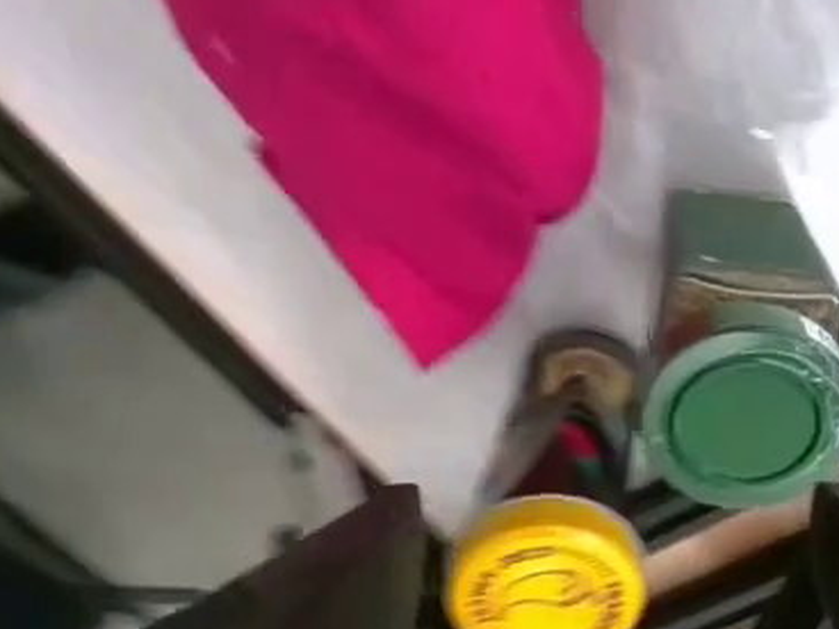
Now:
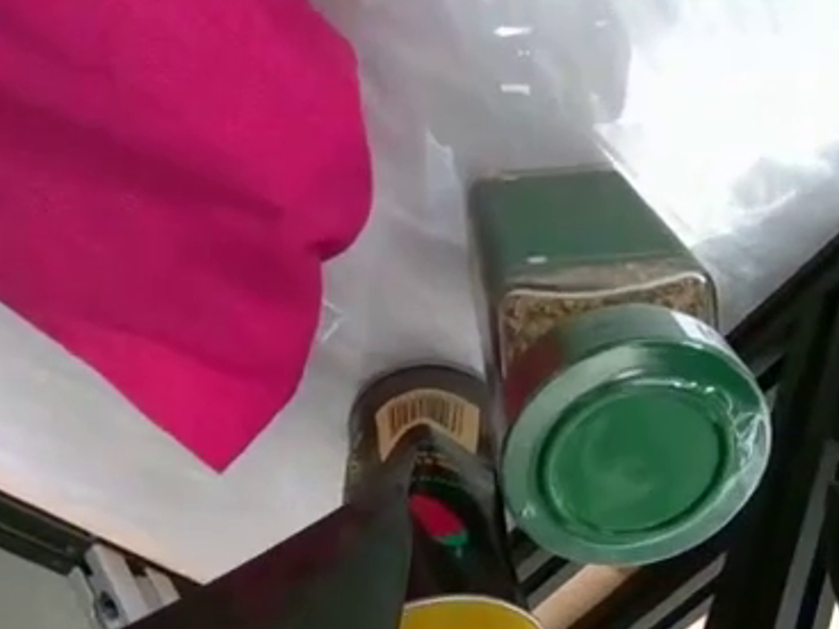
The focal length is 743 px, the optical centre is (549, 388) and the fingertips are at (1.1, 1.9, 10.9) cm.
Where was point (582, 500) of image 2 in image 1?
[697, 442]
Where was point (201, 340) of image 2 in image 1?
[437, 261]
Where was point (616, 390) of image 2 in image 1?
[744, 361]
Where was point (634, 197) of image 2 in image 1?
[801, 227]
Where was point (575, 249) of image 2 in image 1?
[741, 256]
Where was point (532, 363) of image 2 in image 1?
[684, 331]
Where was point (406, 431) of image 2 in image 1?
[570, 377]
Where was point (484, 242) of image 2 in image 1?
[670, 238]
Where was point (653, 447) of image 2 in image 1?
[761, 414]
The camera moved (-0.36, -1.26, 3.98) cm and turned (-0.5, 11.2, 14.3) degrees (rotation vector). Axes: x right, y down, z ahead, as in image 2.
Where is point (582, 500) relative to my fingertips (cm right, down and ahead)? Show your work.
In image 1: (697, 442)
Lens distortion: small
Corrected for the turn = (697, 442) rotated by (0.5, -11.2, -14.3) degrees = (559, 415)
Parallax in y = 415 - 500 = -85 px
Pixels from centre = 415 - 388 = 27 px
Depth = (focal length * move down - pixels from centre * move ahead) / parallax = (743 * (-1.26) - 27 * 3.98) / (-85) = (-936.18 - 107.46) / (-85) = -1043.64 / (-85) = 12.3 cm
Right of the camera = (x - centre x) * depth / focal length = (582 - 549) * 12.3 / 743 = 0.5 cm
Down from the camera = (y - centre y) * depth / focal length = (500 - 388) * 12.3 / 743 = 1.9 cm
Offset = (right, down, depth) - fingertips = (0.5, 1.9, 12.3) - (1.1, 1.9, 10.9) = (-0.6, 0.0, 1.4) cm
Would closing now pinch that exact spot? maybe
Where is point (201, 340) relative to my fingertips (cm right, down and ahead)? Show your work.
In image 1: (437, 261)
Lens distortion: small
Corrected for the turn = (437, 261) rotated by (0.5, -11.2, -14.3) degrees = (252, 299)
Parallax in x = 252 - 201 = 51 px
Pixels from centre = 252 - 549 = -297 px
Depth = (focal length * move right - pixels from centre * move ahead) / parallax = (743 * (-0.36) - (-297) * 3.98) / 51 = (-267.48 - (-1182.06)) / 51 = 914.58 / 51 = 17.9 cm
Right of the camera = (x - centre x) * depth / focal length = (201 - 549) * 17.9 / 743 = -8.4 cm
Down from the camera = (y - centre y) * depth / focal length = (340 - 388) * 17.9 / 743 = -1.2 cm
Offset = (right, down, depth) - fingertips = (-8.4, -1.2, 17.9) - (1.1, 1.9, 10.9) = (-9.5, -3.1, 7.0) cm
Would closing now pinch that exact spot? no
